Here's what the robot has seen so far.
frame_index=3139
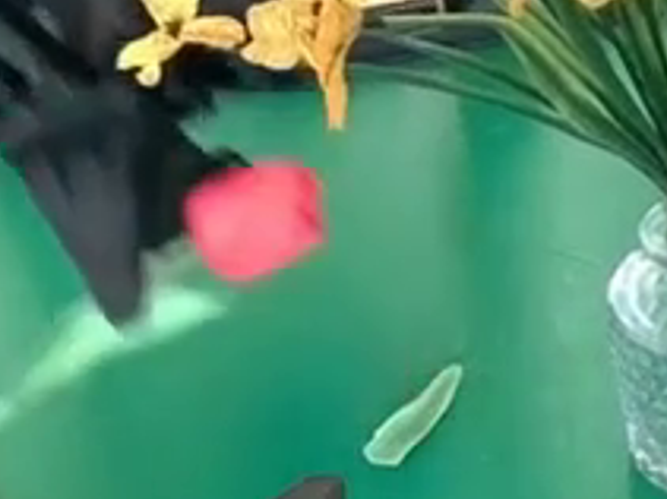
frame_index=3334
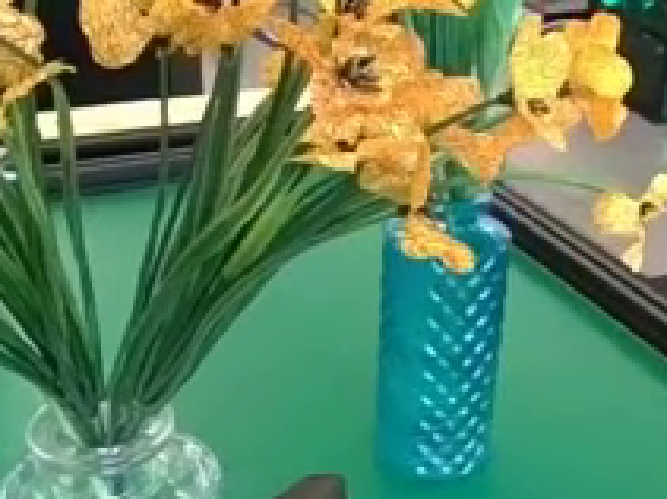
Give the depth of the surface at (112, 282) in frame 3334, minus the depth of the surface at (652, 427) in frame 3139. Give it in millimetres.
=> 296
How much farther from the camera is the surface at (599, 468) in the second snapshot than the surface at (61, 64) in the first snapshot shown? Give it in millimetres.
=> 133
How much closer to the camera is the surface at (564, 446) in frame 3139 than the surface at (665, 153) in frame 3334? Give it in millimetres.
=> 3057
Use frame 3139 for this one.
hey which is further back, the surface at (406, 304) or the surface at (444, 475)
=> surface at (406, 304)
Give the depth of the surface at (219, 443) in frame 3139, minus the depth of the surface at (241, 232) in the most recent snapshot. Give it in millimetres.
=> 182
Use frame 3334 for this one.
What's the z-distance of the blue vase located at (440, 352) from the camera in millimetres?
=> 443
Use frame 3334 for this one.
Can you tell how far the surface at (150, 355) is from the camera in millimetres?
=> 295
